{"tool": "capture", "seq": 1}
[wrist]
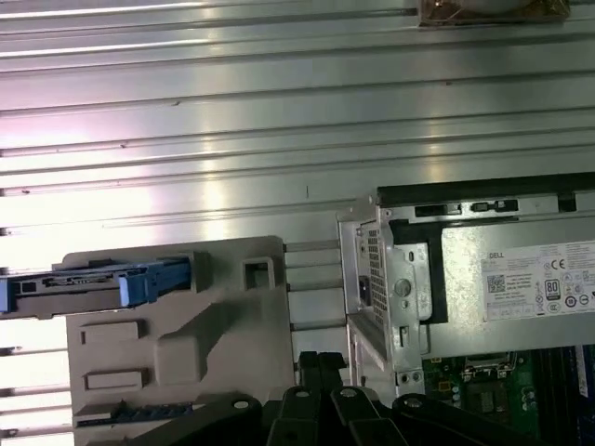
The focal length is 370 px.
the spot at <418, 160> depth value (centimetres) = 37.9
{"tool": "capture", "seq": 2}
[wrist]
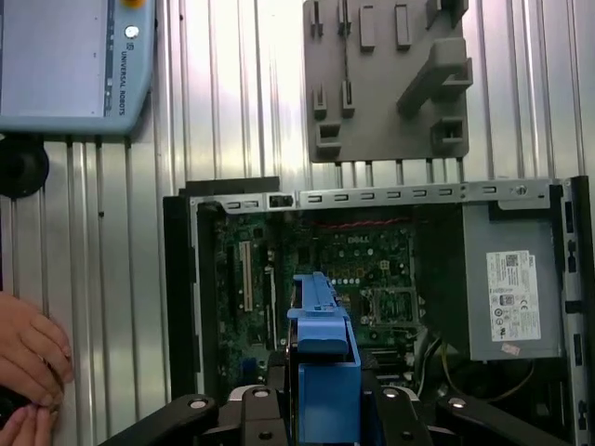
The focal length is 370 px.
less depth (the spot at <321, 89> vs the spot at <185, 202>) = spot at <185, 202>
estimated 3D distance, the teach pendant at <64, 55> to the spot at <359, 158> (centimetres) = 39.7
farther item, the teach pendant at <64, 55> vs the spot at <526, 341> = teach pendant at <64, 55>
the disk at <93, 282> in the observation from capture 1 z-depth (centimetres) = 21.5
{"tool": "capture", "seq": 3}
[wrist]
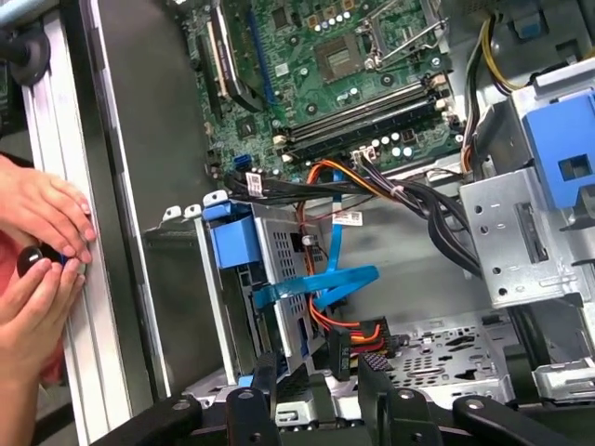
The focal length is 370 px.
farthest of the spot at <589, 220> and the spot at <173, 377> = spot at <173, 377>
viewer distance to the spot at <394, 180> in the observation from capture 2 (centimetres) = 48.1
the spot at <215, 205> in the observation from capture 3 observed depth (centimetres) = 23.5
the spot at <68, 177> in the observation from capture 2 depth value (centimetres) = 49.3
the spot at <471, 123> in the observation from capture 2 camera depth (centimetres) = 48.2
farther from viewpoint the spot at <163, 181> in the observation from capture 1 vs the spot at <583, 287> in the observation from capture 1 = spot at <163, 181> in the observation from capture 1
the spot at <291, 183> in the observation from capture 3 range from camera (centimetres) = 29.3
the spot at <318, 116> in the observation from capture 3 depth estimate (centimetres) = 36.0
